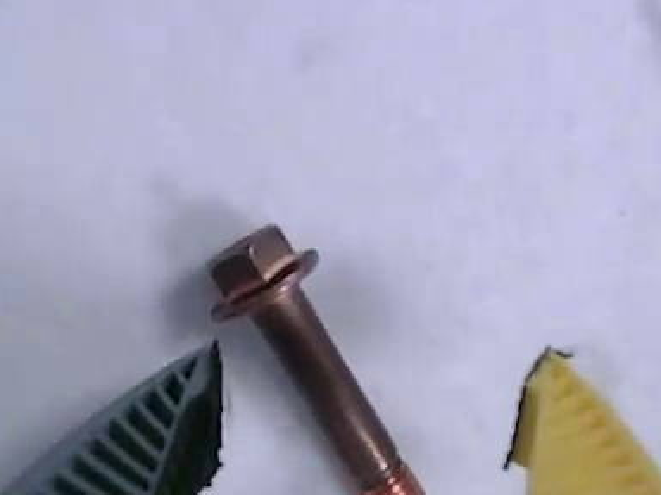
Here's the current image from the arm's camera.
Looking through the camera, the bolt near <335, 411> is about 5.2 inches away.
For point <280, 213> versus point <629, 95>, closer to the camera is point <280, 213>.
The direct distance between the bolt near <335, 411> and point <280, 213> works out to 1.5 inches.
